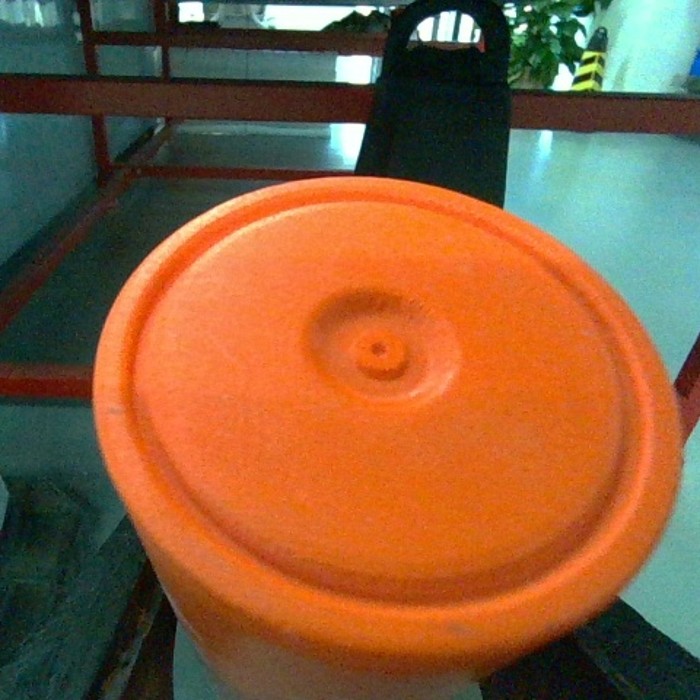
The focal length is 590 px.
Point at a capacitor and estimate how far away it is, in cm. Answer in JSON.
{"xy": [381, 423], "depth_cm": 6.0}
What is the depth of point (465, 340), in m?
0.060
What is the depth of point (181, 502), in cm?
5.8
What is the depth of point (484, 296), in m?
0.061
